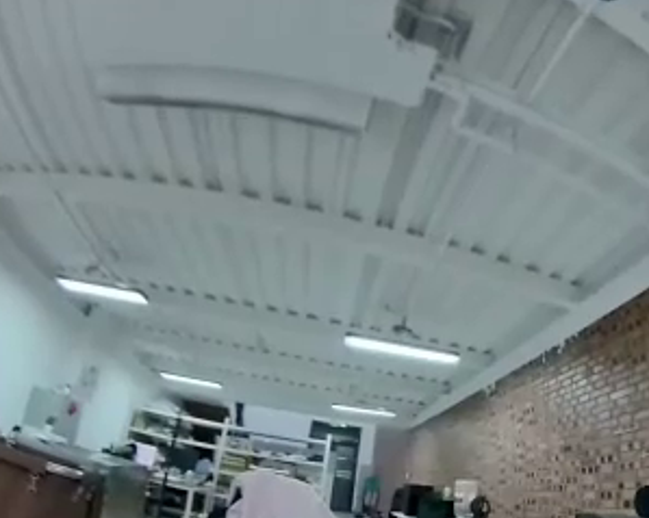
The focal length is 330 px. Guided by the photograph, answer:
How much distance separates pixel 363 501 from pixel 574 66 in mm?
6638

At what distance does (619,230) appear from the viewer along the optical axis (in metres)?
1.712

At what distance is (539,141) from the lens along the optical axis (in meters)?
1.550

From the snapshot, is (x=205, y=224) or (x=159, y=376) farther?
(x=159, y=376)

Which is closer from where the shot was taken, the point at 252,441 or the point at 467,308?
the point at 467,308

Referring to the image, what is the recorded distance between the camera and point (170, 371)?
5925 mm

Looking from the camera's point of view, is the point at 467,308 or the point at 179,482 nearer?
the point at 467,308

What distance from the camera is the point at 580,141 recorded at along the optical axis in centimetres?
120.0

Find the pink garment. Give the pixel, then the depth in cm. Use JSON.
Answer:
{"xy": [289, 508], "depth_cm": 106.8}

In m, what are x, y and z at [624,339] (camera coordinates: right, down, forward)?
(1.932, 0.420, 1.507)

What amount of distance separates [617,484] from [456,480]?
2.700 metres

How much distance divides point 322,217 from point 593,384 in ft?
7.605

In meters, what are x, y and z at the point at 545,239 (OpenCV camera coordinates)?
(1.542, -0.227, 2.039)

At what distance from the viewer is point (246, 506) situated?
3.450 feet

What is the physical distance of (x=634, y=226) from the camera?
1.631m

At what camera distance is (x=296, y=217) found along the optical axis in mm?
2455

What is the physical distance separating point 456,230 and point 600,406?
65.07 inches

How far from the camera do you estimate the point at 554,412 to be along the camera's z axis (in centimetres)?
196.0
